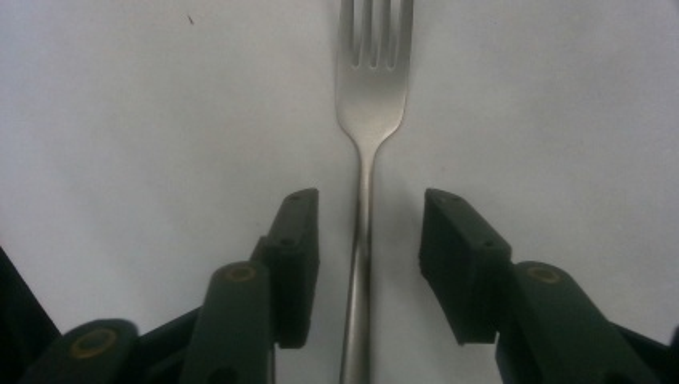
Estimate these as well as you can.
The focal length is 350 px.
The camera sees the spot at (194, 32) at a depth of 123 millimeters.
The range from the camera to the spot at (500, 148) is 118 millimeters.
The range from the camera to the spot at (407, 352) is 125 millimeters.
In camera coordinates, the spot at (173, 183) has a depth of 127 millimeters.
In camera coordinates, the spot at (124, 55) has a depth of 125 millimeters.
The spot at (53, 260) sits 132 millimeters from the camera.
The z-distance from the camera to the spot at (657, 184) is 115 millimeters.
